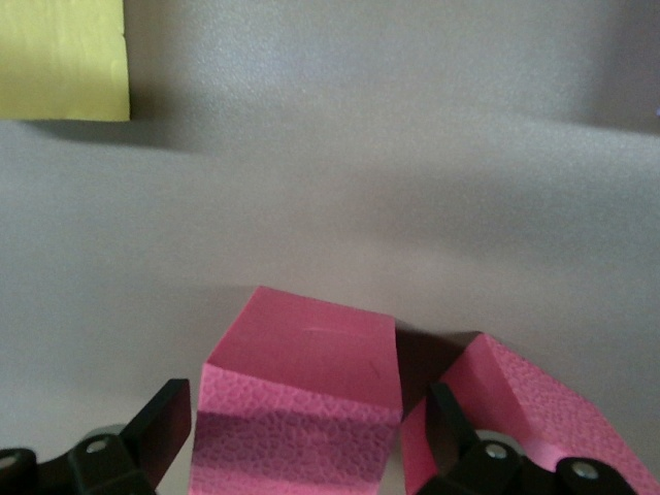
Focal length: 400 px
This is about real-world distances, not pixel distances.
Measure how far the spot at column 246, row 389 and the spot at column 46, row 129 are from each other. roughly 5.4 inches
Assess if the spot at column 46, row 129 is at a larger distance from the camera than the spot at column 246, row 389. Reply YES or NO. YES
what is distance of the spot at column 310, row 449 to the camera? roughly 4.6 inches
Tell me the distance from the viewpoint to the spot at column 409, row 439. roughly 6.5 inches
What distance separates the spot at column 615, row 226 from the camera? roughly 5.8 inches
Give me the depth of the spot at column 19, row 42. roughly 4.2 inches
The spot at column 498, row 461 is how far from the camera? roughly 3.9 inches
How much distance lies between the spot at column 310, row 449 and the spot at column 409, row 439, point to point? roughly 2.6 inches
